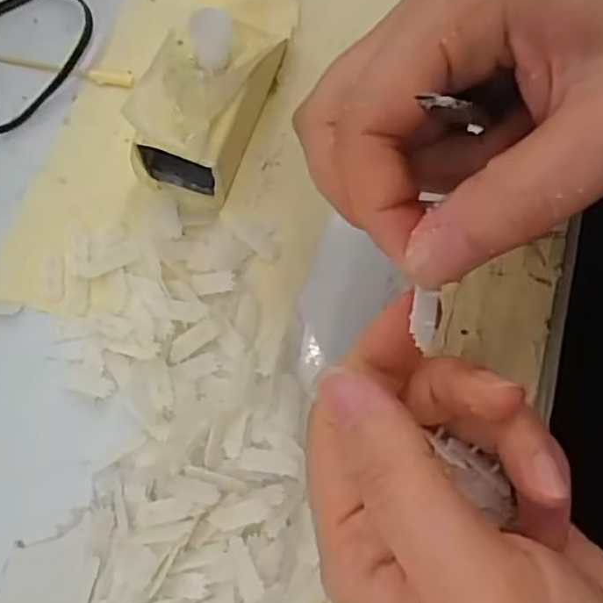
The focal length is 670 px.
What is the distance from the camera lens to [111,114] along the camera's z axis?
0.848ft

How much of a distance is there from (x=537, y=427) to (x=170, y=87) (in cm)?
15.6

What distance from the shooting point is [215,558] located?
0.676ft

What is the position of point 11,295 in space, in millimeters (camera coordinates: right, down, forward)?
(-103, -2, 235)

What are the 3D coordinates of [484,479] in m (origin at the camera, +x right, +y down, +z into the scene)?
(0.048, 0.047, 0.182)

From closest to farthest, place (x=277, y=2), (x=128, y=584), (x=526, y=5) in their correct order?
(x=526, y=5)
(x=128, y=584)
(x=277, y=2)

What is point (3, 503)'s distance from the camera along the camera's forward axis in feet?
0.710

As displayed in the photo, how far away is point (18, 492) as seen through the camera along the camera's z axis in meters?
0.218

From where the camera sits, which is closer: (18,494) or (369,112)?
(369,112)

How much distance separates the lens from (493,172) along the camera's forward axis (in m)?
0.154

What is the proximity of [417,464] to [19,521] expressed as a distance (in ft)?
0.454

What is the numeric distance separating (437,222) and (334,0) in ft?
0.531

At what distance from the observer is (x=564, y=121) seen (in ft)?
0.504

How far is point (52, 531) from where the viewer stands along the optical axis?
0.214 meters

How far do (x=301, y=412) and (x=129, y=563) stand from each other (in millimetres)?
71

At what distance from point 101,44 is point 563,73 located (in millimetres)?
184

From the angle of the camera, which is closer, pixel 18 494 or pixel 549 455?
pixel 549 455

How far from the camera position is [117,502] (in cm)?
21.7

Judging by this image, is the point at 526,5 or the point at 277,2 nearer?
the point at 526,5

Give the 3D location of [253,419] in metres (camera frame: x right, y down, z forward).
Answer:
(-0.016, 0.039, 0.225)

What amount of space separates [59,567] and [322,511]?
95mm

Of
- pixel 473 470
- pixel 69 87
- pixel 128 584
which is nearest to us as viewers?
pixel 473 470

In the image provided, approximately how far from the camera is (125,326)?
0.741 ft
